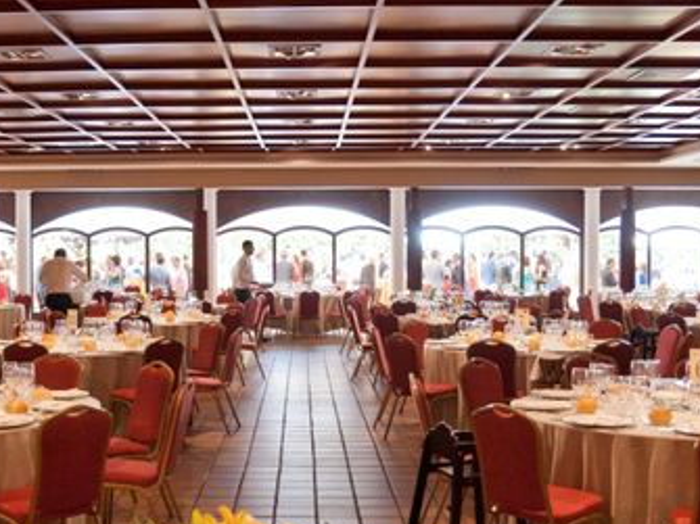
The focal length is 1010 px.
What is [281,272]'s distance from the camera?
23009 mm

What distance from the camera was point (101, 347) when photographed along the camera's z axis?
902 cm

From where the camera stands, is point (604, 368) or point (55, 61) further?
point (55, 61)

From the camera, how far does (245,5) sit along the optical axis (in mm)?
6932

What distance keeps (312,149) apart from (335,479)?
33.7 ft

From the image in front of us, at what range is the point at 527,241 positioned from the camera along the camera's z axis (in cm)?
2371

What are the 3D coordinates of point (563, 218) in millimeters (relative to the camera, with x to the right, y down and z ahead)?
(4842, -995, 23573)

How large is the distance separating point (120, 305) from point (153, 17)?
866 cm

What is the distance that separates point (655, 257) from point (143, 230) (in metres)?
11.9

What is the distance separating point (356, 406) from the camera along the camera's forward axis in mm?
10722

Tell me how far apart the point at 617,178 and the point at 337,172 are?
5.15 m

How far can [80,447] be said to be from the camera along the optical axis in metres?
4.61

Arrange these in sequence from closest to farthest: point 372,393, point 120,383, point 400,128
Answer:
point 120,383 < point 372,393 < point 400,128

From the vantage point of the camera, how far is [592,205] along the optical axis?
21.9 metres

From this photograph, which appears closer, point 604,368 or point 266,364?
point 604,368

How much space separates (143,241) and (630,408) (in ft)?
62.5

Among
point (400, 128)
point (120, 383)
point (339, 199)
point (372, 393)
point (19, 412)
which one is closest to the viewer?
point (19, 412)

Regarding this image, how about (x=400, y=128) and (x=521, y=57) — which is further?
(x=400, y=128)

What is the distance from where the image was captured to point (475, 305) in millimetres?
15972

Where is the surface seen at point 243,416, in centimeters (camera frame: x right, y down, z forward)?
(-107, 155, 1006)

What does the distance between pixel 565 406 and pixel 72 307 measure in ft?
31.3

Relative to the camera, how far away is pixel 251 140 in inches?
611

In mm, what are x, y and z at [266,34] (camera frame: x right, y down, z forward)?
(-678, -1835, 8170)
